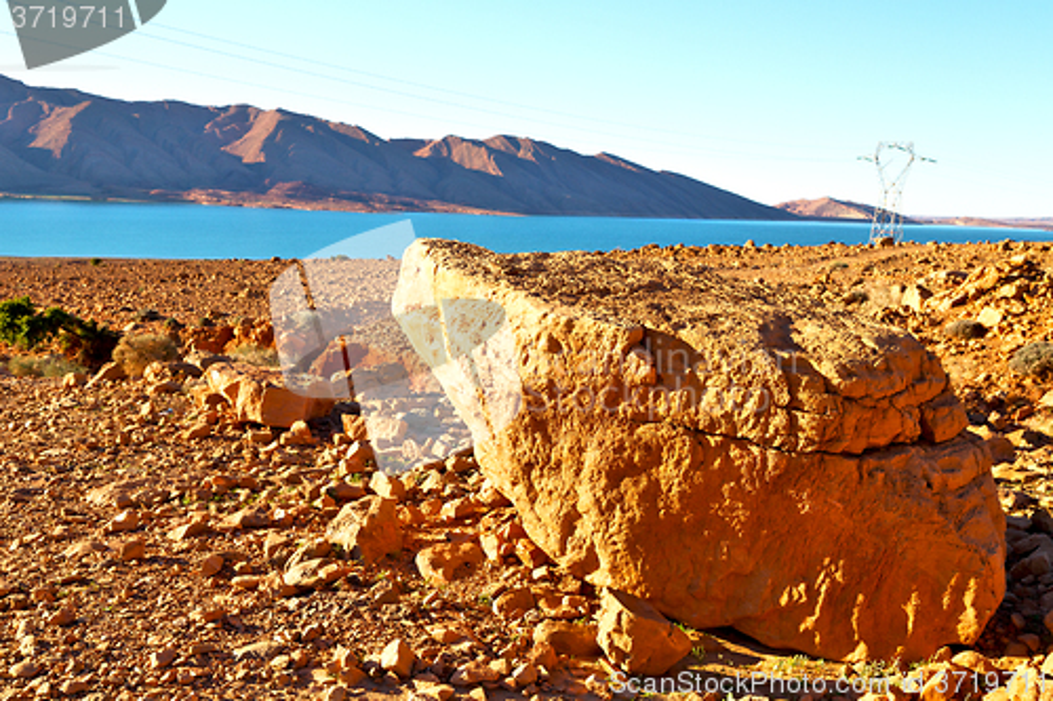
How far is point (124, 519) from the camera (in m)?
5.238
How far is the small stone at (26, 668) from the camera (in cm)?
356.4
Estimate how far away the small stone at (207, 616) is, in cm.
407.8
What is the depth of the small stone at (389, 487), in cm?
580.5
